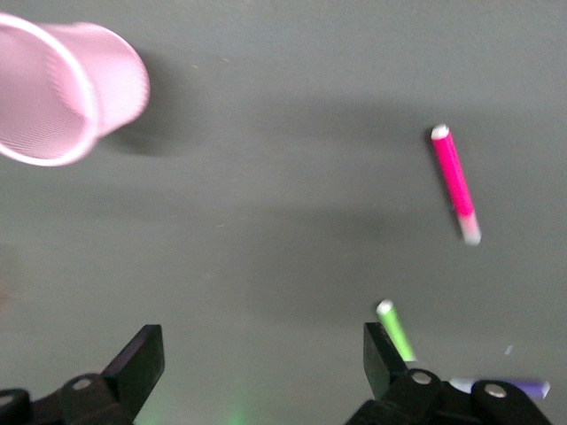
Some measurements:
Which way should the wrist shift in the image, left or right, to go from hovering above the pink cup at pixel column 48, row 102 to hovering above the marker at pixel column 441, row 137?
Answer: right
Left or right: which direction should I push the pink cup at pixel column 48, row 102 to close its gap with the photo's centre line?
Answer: right
